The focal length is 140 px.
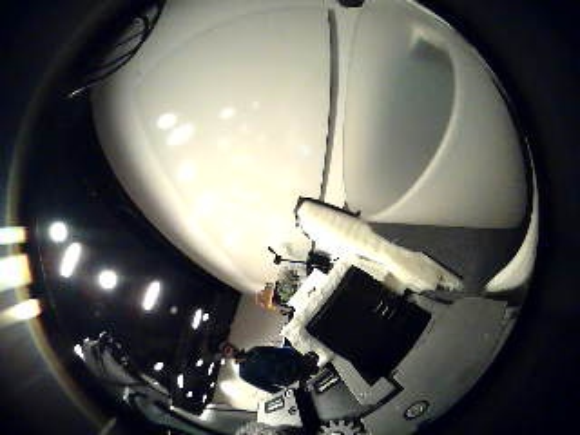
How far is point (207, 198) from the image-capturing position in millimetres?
1042

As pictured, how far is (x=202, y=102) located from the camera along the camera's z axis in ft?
1.542

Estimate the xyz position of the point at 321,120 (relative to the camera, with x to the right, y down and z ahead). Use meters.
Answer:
(0.136, -0.380, 0.474)

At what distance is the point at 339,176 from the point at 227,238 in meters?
1.357

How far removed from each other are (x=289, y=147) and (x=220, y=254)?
204.5 centimetres

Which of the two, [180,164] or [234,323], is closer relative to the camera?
[180,164]

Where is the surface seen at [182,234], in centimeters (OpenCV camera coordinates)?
(-177.6, 32.9, 194.2)

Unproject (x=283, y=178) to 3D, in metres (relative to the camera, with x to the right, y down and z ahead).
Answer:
(-0.023, -0.203, 0.744)

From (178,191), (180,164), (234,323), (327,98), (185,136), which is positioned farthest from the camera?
(234,323)

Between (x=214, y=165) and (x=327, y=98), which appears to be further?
(x=214, y=165)

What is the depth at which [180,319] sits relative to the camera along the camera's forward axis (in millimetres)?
2682

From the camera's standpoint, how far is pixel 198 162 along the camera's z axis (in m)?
0.775

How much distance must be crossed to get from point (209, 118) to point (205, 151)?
0.212 m

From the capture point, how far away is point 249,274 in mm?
2474

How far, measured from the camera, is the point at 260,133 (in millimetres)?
572

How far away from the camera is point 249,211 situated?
3.387 ft

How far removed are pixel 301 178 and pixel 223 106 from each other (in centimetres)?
53.1

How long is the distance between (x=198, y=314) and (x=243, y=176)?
4541mm

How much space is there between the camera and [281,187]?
795 millimetres

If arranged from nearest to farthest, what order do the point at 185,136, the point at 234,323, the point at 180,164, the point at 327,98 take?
1. the point at 327,98
2. the point at 185,136
3. the point at 180,164
4. the point at 234,323

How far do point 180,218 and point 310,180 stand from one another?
5.639 feet

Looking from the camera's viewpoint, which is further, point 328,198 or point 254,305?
point 254,305

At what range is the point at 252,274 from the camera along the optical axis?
7.919 ft
